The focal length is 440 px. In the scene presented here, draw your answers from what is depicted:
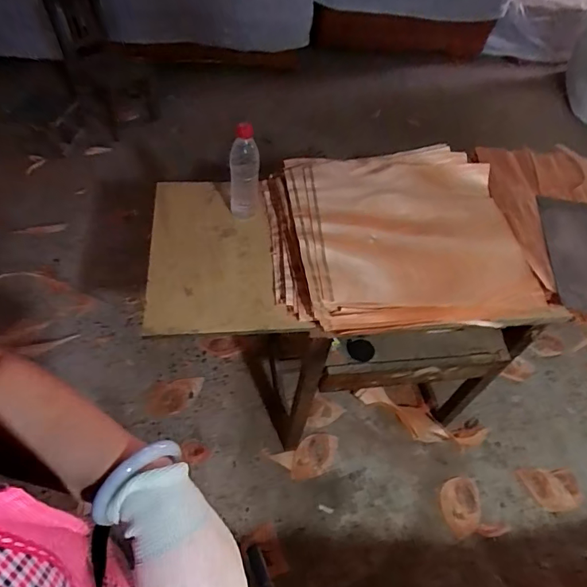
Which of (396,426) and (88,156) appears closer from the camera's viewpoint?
(396,426)

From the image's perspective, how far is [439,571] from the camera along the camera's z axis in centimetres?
127.9

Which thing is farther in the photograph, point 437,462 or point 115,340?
point 115,340

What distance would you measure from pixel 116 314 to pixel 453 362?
123.2 cm

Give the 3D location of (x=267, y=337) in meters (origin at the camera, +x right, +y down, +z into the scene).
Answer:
(-0.099, 0.168, 1.691)

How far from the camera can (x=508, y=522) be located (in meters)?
1.386

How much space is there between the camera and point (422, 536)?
51.67 inches

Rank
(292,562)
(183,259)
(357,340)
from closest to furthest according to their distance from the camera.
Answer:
(183,259), (357,340), (292,562)

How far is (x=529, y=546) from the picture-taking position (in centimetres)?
135.6

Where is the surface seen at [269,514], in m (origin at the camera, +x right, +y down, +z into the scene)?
(-0.072, 0.654, 1.323)

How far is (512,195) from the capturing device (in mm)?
1096

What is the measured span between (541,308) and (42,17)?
259.9 cm

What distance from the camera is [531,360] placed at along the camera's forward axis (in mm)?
1743

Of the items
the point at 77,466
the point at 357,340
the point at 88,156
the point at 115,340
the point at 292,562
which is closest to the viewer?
the point at 77,466

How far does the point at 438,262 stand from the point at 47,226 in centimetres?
167.9

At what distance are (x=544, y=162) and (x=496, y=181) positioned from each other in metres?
0.233

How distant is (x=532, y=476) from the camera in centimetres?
147.5

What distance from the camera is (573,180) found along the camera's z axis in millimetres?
1173

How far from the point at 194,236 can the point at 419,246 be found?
1.639ft

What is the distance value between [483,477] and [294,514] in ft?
2.066

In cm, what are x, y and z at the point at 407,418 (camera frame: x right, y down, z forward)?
(38.9, 42.4, 152.7)

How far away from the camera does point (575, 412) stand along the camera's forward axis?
165.2 centimetres
